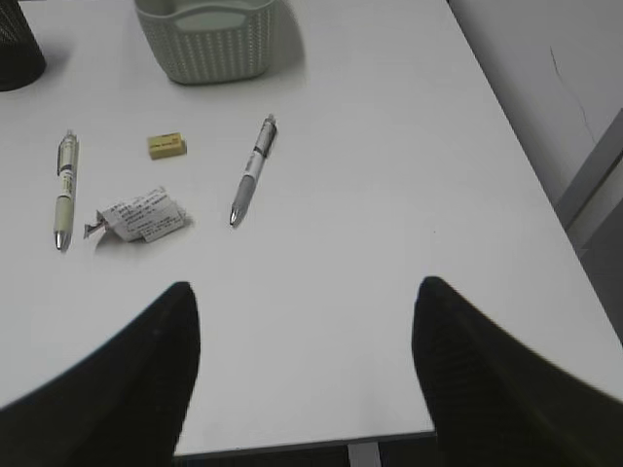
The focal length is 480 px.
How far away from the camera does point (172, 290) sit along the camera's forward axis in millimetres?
111

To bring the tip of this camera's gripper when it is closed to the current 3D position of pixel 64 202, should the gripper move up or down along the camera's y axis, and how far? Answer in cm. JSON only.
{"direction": "up", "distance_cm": 3.7}

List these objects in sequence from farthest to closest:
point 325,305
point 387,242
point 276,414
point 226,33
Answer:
point 226,33, point 387,242, point 325,305, point 276,414

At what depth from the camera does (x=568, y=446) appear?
58 mm

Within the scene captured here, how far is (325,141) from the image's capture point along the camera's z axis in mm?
481

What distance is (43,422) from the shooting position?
0.065 m

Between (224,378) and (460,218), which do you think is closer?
(224,378)

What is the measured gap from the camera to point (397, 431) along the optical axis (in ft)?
1.037

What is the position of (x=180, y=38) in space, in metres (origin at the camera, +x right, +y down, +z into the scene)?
(-0.130, -0.174, 0.472)

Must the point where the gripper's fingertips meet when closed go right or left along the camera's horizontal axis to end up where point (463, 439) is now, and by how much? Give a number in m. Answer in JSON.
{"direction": "right", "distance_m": 0.030}

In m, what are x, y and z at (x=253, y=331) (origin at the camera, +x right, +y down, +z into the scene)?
(-0.045, 0.086, 0.356)

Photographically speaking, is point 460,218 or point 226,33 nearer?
point 460,218

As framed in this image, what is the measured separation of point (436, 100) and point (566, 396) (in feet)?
1.593

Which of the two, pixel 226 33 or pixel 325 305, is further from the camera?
pixel 226 33

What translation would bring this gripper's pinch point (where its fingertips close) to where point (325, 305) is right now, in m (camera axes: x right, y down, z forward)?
(0.011, 0.045, 0.249)

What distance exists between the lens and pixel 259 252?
399 millimetres

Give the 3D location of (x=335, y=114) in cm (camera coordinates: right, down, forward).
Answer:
(2.3, -10.8, 50.7)

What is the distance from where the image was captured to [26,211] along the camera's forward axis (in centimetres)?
42.1

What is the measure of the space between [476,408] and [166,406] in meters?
0.059

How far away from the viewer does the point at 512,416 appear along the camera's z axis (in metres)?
0.070

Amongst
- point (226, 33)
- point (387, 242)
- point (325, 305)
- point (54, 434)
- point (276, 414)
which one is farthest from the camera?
point (226, 33)

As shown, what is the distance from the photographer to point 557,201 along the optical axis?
1.531 feet

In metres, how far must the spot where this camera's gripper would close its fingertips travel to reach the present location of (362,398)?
0.232

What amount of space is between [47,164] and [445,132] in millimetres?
390

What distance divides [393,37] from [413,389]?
16.96 inches

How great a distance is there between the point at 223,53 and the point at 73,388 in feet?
1.534

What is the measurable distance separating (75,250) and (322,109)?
0.275 meters
